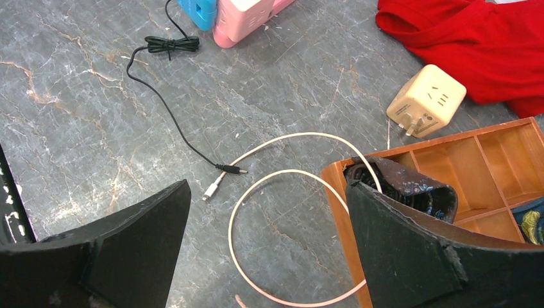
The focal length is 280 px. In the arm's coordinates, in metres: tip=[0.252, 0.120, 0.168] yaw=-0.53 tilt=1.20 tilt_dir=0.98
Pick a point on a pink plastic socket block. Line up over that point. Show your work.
Pink plastic socket block: pixel (242, 14)
Going straight down, the gripper lands at: (247, 214)
Error right in the picture ≈ -0.016 m
Error up in the picture ≈ 0.193 m
Picture right, in the arm's axes = (cos(yaw), sin(yaw)) = (cos(-0.53), sin(-0.53)) = (0.863, -0.506)
Picture up, in the arm's axes = (-sin(yaw), cos(yaw)) = (0.506, 0.863)
Move = error right × picture right + error up × picture up = -0.016 × (0.863, -0.506) + 0.193 × (0.506, 0.863) = (0.084, 0.175) m
Goal = tip + move = (0.252, 0.120) + (0.084, 0.175) = (0.336, 0.295) m
Length of the move = √(0.084² + 0.175²) = 0.194 m
Already lined up (within 0.02 m)? 0.194 ≥ 0.02, so no
